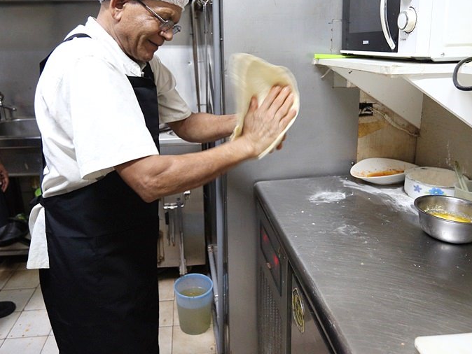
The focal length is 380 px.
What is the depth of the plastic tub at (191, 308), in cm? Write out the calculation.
Edge pixels: (193, 273), (193, 335)
Physical size ≈ 29.5 cm
Size in pixels = 335 - 273 = 62 px
Distance from the camera = focal length * physical size / size in pixels = 380 * 29.5 / 62 = 180.8 cm
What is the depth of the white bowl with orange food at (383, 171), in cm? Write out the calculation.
Edge pixels: (350, 173), (416, 165)
Physical size ≈ 23.8 cm
Size in pixels = sqrt((416 - 350)^2 + (173 - 165)^2) = 66 px
Distance from the camera = focal length * physical size / size in pixels = 380 * 23.8 / 66 = 137.0 cm
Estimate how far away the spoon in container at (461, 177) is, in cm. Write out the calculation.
Edge pixels: (454, 161), (467, 191)
Physical size ≈ 8.9 cm
Size in pixels = sqrt((467 - 454)^2 + (191 - 161)^2) = 33 px
Distance from the camera = focal length * physical size / size in pixels = 380 * 8.9 / 33 = 102.5 cm
